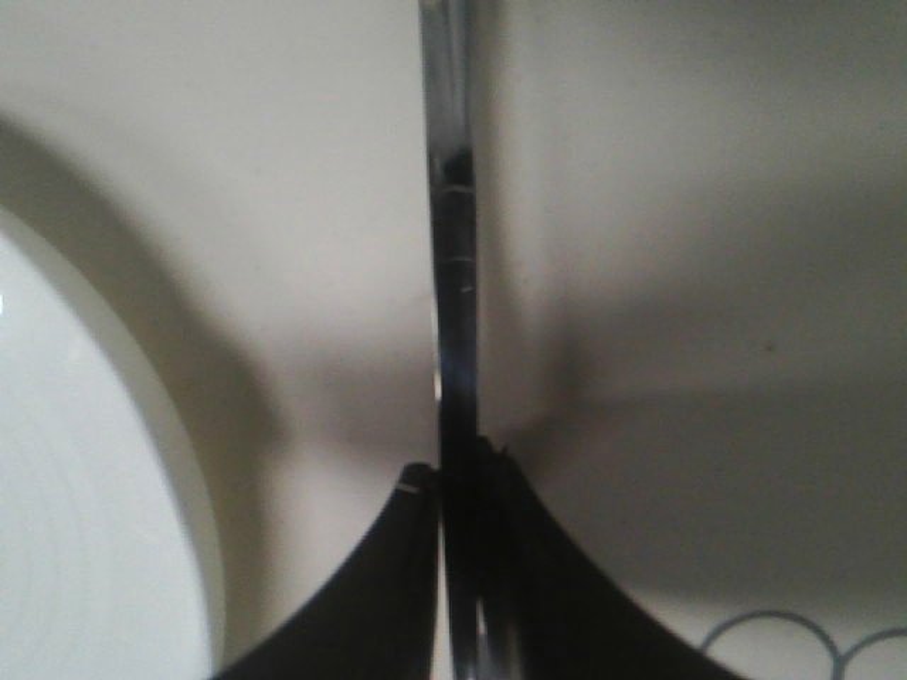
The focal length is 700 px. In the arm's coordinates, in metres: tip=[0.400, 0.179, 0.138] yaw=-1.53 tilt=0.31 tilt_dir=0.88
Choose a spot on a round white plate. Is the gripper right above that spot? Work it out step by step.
Round white plate: pixel (105, 594)
Going straight down, the gripper lands at: (475, 499)
Offset right in the picture ≈ -0.084 m
Offset up in the picture ≈ -0.030 m
Picture right, in the arm's axes = (cos(yaw), sin(yaw)) = (cos(-1.53), sin(-1.53)) = (0.041, -0.999)
Picture up, in the arm's axes = (-sin(yaw), cos(yaw)) = (0.999, 0.041)
Move = offset right × picture right + offset up × picture up = -0.084 × (0.041, -0.999) + (-0.030) × (0.999, 0.041) = (-0.033, 0.083) m
New position = tip + move = (0.400, 0.179) + (-0.033, 0.083) = (0.367, 0.262) m
Distance to move = √((-0.033)² + 0.083²) = 0.089 m
Lined up (within 0.02 m)? 0.089 ≥ 0.02, so no
